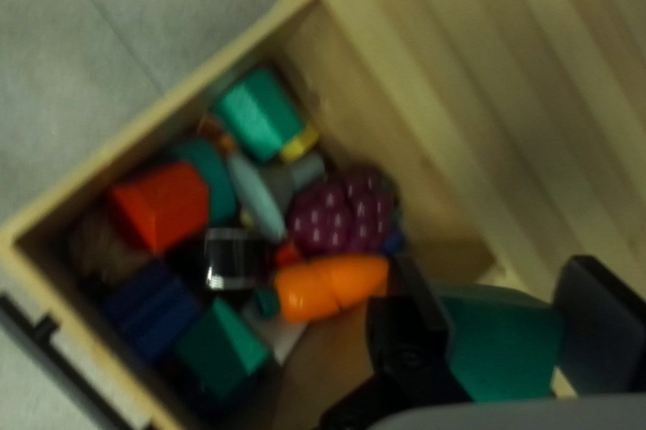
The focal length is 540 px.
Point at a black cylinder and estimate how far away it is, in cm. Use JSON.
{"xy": [234, 259], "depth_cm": 31.3}
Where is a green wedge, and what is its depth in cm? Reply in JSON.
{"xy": [221, 349], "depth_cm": 29.3}
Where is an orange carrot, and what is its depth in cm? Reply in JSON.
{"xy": [334, 285], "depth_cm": 31.7}
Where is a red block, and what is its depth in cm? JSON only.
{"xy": [160, 207], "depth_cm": 27.3}
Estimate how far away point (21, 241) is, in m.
0.209
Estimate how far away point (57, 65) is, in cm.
33.9
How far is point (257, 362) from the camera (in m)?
0.290
